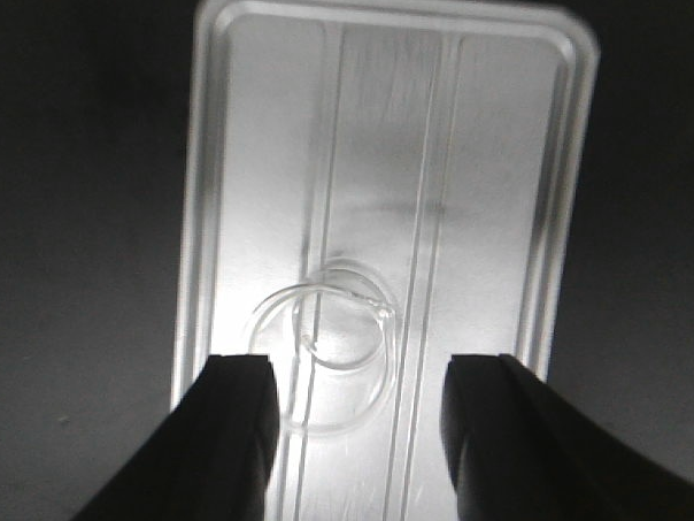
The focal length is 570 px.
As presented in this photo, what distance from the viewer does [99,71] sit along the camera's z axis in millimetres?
232

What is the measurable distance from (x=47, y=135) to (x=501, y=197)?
186mm

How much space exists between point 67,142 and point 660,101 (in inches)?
9.24

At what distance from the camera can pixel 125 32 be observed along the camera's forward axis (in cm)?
22.9

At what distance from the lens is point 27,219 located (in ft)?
0.795

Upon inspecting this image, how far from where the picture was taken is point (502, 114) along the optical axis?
8.57 inches

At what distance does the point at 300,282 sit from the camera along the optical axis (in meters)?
0.232

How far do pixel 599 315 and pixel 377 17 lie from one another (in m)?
0.145

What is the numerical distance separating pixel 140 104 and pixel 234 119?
1.60 inches

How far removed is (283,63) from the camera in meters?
0.223

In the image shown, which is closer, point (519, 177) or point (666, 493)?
point (666, 493)

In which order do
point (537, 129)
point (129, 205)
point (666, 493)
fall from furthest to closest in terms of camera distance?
1. point (129, 205)
2. point (537, 129)
3. point (666, 493)

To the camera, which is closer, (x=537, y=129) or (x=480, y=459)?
(x=480, y=459)

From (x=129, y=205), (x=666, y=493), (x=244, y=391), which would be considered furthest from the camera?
(x=129, y=205)

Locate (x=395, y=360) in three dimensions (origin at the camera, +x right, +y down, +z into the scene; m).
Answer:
(0.020, 0.040, 0.228)

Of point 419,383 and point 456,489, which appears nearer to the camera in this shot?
point 456,489

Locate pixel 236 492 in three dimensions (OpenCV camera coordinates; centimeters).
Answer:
(-1.4, 3.0, 7.5)

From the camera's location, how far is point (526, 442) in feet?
0.282

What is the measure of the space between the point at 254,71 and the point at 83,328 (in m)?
0.130

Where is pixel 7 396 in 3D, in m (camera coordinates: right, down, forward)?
(-0.148, 0.059, 0.253)

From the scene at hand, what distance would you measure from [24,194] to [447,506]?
21.7cm

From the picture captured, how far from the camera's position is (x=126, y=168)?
0.774 feet

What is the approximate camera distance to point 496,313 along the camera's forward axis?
224 mm
